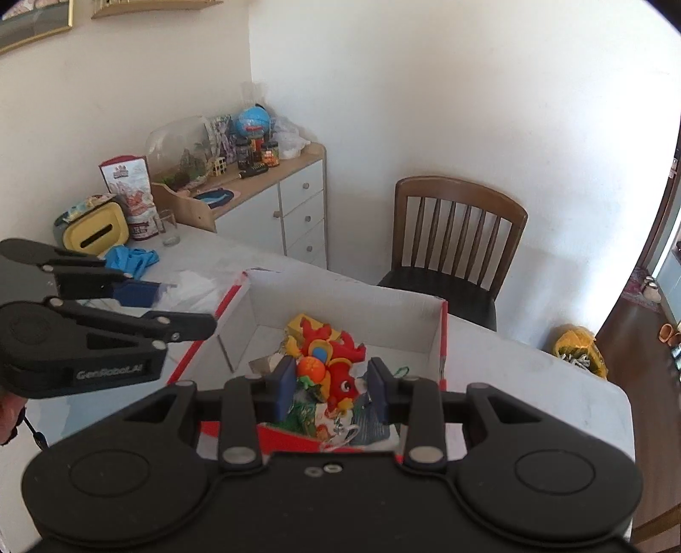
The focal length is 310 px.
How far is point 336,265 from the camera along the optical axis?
1.482m

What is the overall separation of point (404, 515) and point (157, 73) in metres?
1.155

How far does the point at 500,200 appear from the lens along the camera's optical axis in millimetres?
879

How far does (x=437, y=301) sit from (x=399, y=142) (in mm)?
827

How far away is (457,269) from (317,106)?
81.3 cm

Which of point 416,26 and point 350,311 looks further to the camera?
point 416,26

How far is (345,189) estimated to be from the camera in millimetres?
1227

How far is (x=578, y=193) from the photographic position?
77.9 cm

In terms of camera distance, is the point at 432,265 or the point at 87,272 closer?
the point at 87,272

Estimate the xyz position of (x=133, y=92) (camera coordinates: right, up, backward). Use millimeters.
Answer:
(-614, 604, -682)

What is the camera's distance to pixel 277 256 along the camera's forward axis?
65.2 centimetres

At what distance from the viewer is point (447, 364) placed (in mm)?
435

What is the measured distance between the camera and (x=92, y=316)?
10.9 centimetres

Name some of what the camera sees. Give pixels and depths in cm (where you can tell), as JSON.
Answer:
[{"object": "red box", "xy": [443, 336], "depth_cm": 34.2}, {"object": "yellow block", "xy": [295, 325]}, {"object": "white sideboard", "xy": [294, 209], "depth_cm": 110.4}]

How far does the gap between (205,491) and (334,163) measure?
1.254 m

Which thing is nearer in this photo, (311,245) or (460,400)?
(460,400)

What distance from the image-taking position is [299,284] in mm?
431

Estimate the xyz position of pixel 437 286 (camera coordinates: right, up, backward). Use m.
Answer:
(0.367, 0.011, -1.085)
